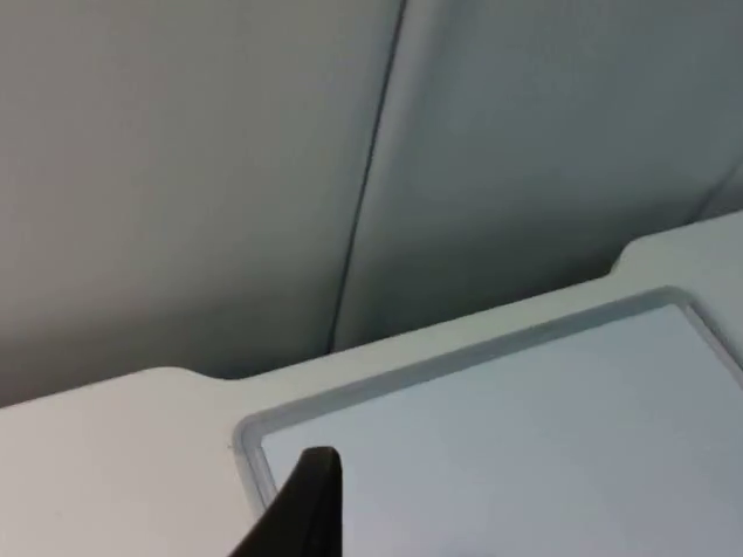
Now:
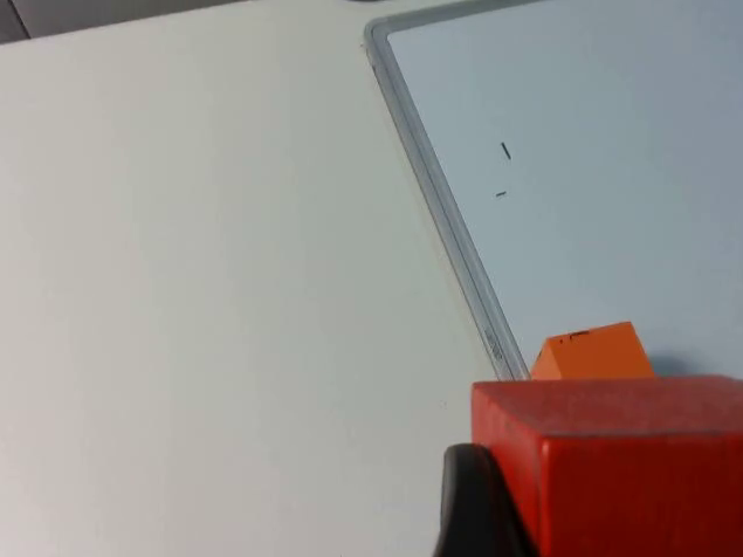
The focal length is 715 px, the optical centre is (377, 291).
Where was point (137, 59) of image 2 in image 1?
out of view
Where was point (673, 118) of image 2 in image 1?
[597, 538]
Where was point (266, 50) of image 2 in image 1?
[101, 467]
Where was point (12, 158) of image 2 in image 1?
out of view
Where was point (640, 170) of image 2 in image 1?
out of view
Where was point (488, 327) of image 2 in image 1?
out of view
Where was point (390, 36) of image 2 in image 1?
[265, 438]
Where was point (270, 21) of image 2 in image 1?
[108, 418]
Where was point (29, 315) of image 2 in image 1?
out of view
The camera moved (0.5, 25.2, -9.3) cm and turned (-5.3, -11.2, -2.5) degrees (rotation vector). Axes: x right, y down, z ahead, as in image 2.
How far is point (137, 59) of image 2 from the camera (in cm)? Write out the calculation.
Same point in image 1: out of view, so can't triangulate
Estimated depth ≈ 56.6 cm
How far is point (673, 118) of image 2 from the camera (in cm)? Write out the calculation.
Same point in image 1: (597, 538)
Lens distortion: small
Corrected for the turn = (597, 538) rotated by (5.3, 11.2, 2.5) degrees = (742, 496)
Disparity in y = 496 - 118 = 378 px
Pixels from centre = 496 - 291 = 205 px
Depth = (focal length · move down - pixels from centre · move ahead) / disparity = (715 · 25.2 - 205 · (-9.3)) / 378 = (18018 - (-1906.5)) / 378 = 19924.5 / 378 = 52.7 cm
